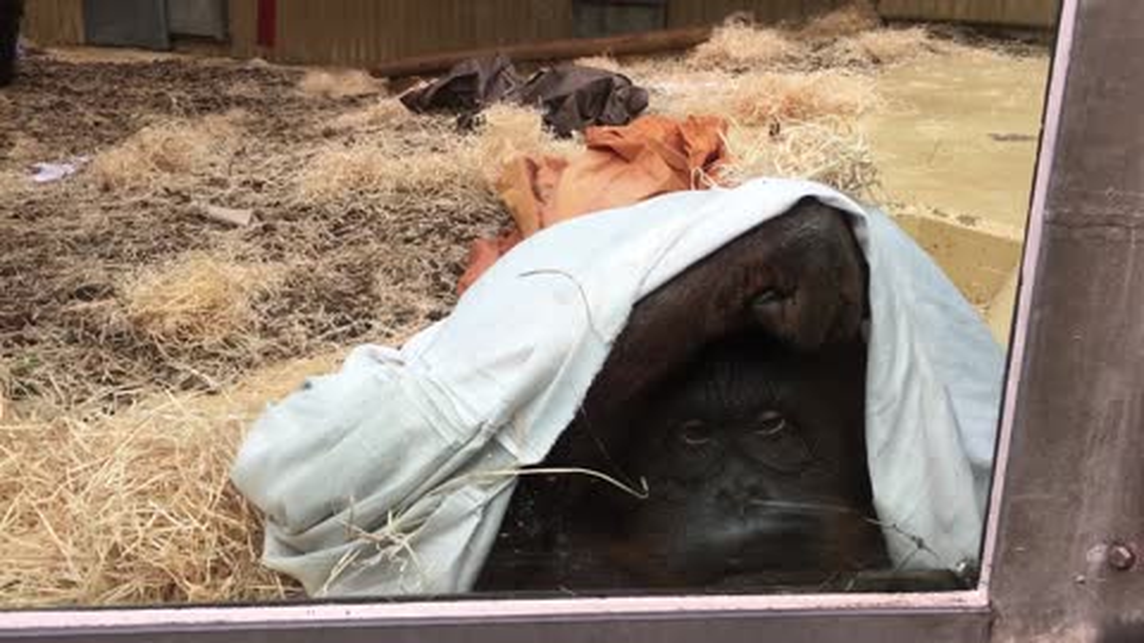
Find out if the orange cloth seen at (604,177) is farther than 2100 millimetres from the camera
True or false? True
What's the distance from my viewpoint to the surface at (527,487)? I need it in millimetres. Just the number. 3068
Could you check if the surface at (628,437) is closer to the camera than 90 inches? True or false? False
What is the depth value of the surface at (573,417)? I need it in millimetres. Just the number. 3072
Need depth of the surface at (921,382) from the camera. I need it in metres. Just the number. 3.122
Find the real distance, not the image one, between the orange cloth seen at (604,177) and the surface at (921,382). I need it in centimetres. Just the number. 158.6
